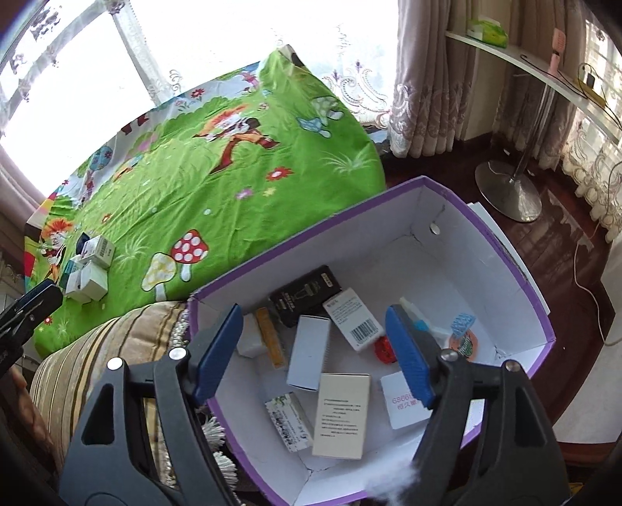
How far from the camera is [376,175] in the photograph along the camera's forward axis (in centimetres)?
27.5

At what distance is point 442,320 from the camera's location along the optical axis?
266 mm

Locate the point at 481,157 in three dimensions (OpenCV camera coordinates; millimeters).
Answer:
(963, -488, 1077)

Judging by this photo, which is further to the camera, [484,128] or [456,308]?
[484,128]

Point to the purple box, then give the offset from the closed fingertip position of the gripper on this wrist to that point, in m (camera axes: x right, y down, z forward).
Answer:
(446,190), offset (0.145, -0.093, 0.104)

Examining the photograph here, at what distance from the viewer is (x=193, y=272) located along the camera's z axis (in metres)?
0.246

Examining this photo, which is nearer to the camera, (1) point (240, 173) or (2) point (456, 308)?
(2) point (456, 308)

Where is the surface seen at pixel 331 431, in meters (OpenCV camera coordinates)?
(0.017, 0.189, 0.183)

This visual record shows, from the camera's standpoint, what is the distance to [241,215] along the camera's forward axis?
278 millimetres

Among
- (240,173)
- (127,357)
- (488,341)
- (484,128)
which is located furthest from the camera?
(484,128)

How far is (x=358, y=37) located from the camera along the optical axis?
2.006 feet

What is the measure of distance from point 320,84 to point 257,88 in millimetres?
271

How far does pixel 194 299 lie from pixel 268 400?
152mm

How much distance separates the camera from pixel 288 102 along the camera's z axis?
37.6 centimetres

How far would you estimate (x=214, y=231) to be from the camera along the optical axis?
27.4 cm

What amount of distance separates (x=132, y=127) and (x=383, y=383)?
2.846 feet

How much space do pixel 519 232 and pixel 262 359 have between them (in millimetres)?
1180

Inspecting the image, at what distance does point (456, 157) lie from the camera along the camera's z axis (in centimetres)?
108.8
